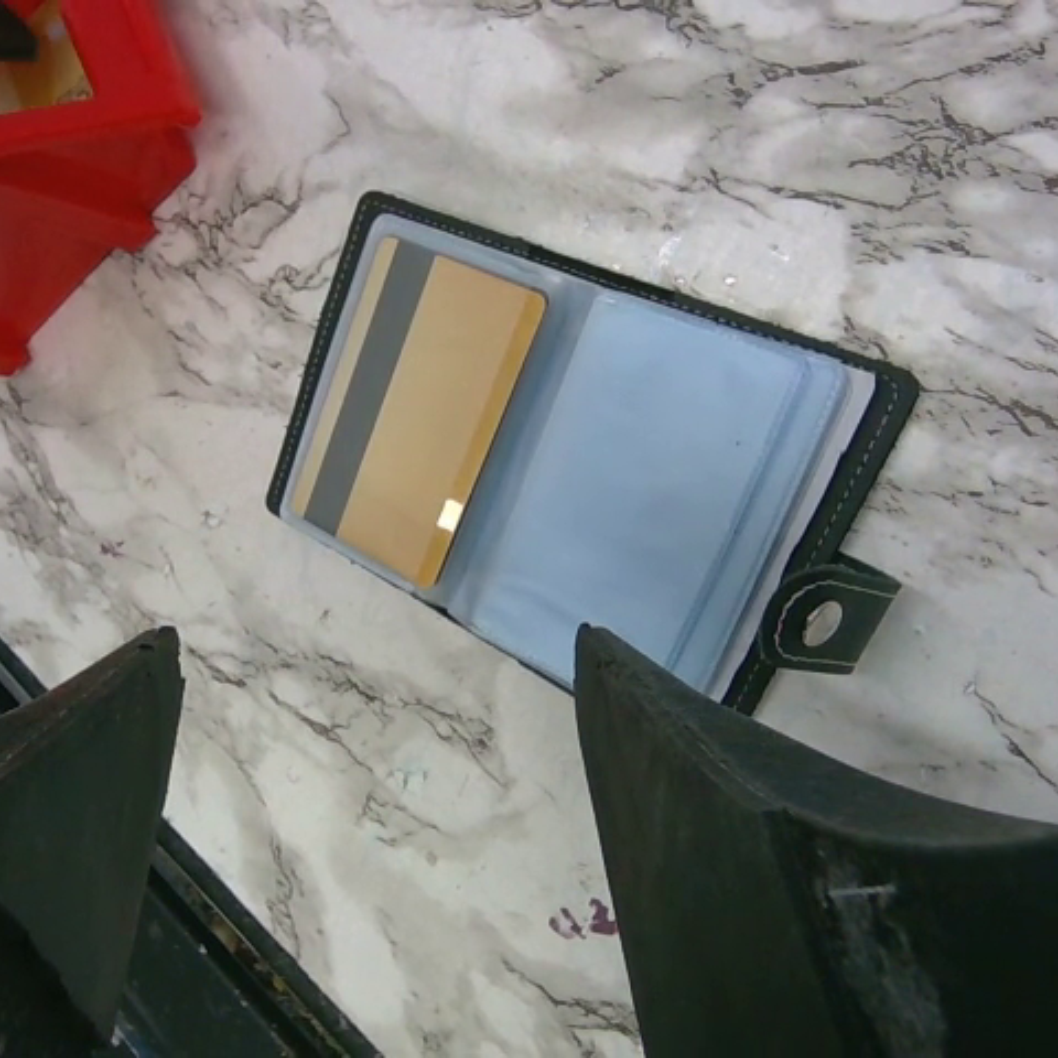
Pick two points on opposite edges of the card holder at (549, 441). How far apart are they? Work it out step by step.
Real span: about 10.0 cm
Opposite edges: (517, 655), (642, 286)
Apparent span = sqrt((642 - 517)^2 + (655 - 286)^2) = 390 px
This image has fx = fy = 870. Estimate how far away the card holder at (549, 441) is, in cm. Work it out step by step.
Depth = focal length * real span / apparent span = 870 * 10.0 / 390 = 22.3 cm
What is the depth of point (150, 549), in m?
0.325
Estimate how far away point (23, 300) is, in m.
0.331
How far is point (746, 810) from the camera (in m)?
0.073
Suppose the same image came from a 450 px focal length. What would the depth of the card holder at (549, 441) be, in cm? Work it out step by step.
Depth = focal length * real span / apparent span = 450 * 10.0 / 390 = 11.5 cm
